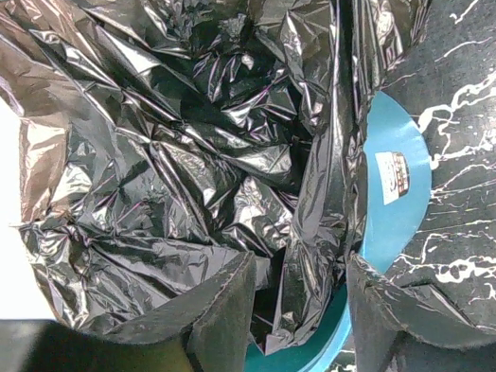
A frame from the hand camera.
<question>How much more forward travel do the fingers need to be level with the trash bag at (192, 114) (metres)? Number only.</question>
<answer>0.076</answer>
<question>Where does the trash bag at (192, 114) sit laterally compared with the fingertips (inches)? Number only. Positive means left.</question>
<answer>2.1</answer>
